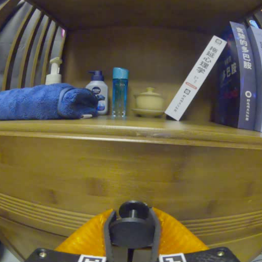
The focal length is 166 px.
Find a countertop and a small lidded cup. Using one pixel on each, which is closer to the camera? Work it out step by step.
Countertop: at (130, 127), depth ≈ 14.8 cm
Small lidded cup: at (149, 101), depth ≈ 35.6 cm
Comparison: 14.8 < 35.6
Closer: countertop
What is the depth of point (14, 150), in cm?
14.5
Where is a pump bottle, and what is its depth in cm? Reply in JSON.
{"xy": [54, 72], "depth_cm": 35.9}
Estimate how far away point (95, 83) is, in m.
0.38
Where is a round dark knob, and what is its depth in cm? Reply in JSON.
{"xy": [132, 224], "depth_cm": 11.4}
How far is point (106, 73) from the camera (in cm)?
44.2
